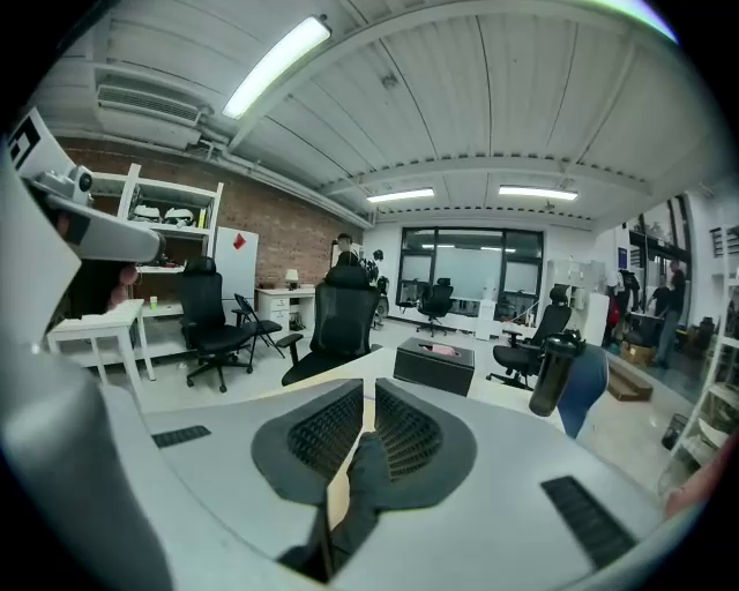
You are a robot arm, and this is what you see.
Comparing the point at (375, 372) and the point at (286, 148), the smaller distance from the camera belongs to the point at (375, 372).
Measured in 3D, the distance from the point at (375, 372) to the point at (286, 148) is 3.16 m.
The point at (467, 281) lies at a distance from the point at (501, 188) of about 2.41 m.
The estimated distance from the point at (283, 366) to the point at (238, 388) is 0.60 m.
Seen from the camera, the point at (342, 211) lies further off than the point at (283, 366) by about 1.82 m.
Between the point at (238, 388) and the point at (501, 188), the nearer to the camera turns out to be the point at (238, 388).
